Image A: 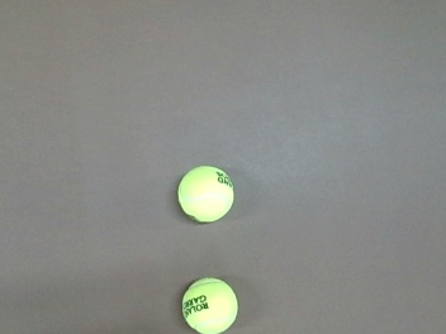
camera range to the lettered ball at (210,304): 560 mm.
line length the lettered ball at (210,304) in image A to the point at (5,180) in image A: 304 mm.
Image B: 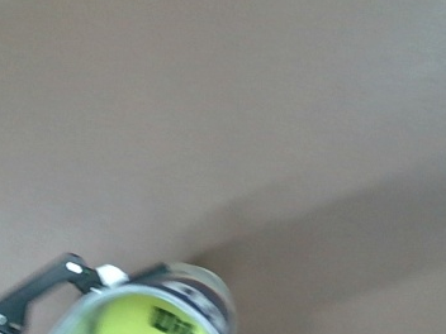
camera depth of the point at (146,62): 402 mm.
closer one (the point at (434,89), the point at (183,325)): The point at (183,325).
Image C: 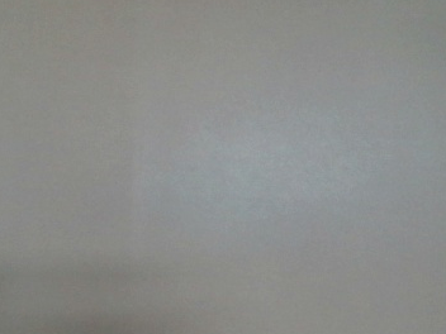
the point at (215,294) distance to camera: 623 mm.
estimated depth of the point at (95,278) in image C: 612 mm.
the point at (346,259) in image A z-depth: 636 mm.
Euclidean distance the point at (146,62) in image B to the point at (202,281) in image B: 204 mm.
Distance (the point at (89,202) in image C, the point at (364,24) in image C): 426 mm.
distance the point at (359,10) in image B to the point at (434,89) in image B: 79 mm.
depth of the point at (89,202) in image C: 621 mm.
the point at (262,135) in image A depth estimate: 642 mm.
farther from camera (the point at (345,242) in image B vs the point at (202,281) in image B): The point at (345,242) in image B.
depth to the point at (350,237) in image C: 643 mm.
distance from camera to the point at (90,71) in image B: 407 mm.
